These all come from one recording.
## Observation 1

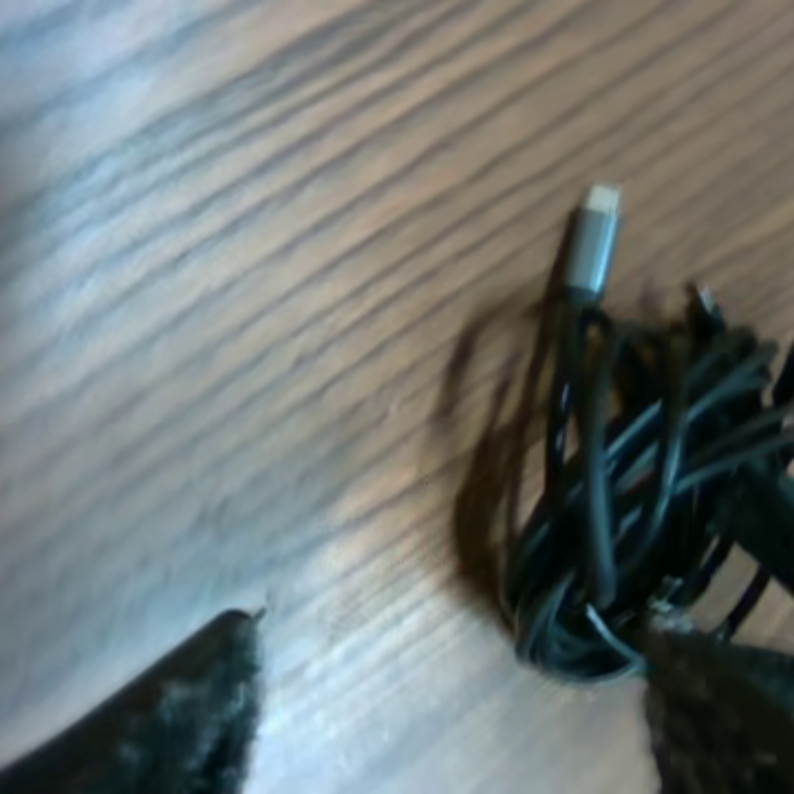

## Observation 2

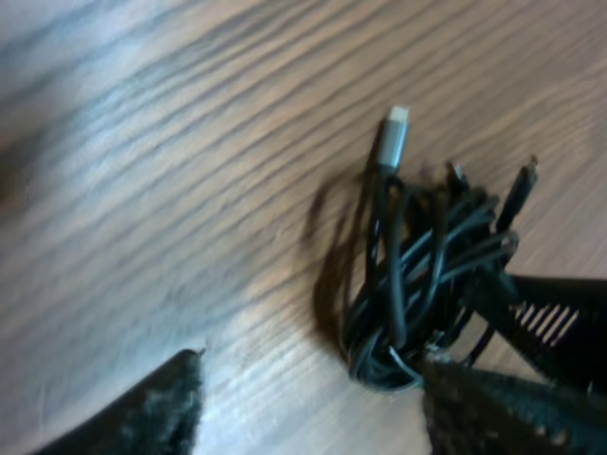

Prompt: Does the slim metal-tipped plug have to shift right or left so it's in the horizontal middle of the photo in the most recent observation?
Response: left

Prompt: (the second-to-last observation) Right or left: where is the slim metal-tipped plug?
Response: right

